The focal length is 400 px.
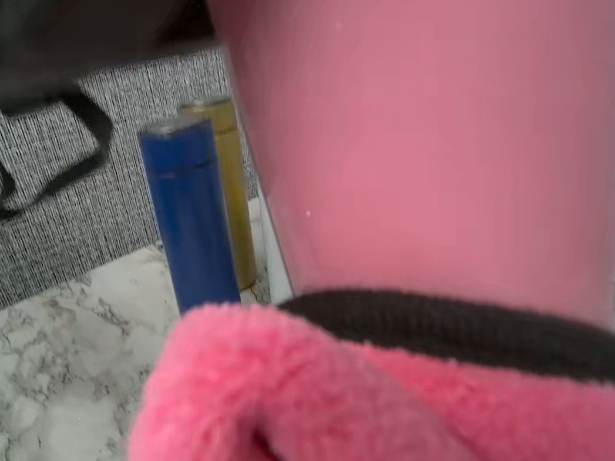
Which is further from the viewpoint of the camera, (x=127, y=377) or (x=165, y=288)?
(x=165, y=288)

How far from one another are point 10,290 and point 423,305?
2.154 feet

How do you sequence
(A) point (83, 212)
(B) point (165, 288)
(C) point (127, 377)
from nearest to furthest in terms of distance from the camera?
(C) point (127, 377)
(B) point (165, 288)
(A) point (83, 212)

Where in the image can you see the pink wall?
[426,102]

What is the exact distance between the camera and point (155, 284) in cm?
53.6

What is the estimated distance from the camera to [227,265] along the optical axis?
36.6 cm

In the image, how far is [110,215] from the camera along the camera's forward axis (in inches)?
24.15

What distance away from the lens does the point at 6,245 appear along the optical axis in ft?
1.706

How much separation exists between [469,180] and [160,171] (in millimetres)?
288

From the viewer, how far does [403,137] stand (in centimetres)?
6.2

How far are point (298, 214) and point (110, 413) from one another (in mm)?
373

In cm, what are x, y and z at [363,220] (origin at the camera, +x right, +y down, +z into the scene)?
(0.9, -0.2, 6.8)

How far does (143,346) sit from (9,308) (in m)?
0.243

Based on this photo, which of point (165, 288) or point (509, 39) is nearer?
point (509, 39)

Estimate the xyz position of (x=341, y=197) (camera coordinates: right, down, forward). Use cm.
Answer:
(0.5, -0.5, 6.7)

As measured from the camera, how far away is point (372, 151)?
63 mm

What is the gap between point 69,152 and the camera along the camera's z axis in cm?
55.1

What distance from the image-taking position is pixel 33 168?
1.712 feet
